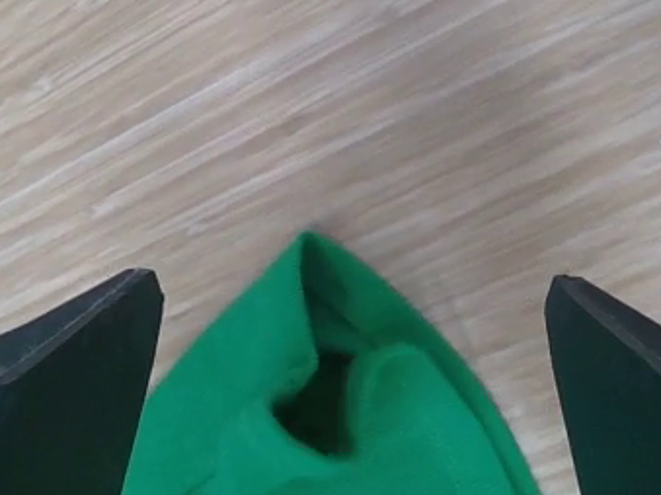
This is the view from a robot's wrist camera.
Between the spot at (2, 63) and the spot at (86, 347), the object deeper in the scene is the spot at (2, 63).
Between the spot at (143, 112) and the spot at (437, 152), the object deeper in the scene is the spot at (143, 112).
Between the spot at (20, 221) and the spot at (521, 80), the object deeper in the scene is the spot at (20, 221).
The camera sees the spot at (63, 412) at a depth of 106 millimeters.
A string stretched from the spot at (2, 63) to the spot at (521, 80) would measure 189 millimeters.
